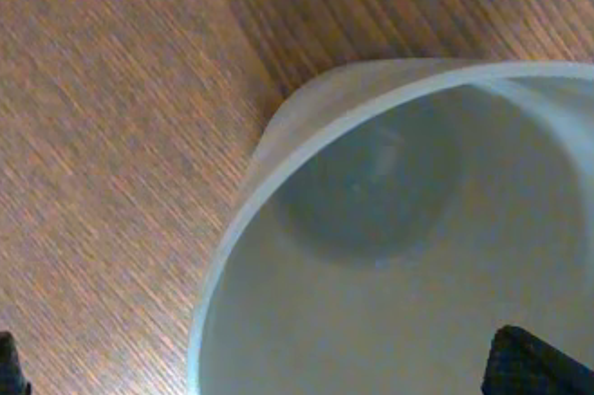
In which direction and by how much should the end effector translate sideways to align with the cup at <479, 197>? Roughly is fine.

6 cm to the right, approximately.

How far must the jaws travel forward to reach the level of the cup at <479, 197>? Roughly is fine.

Estimated 6 cm.

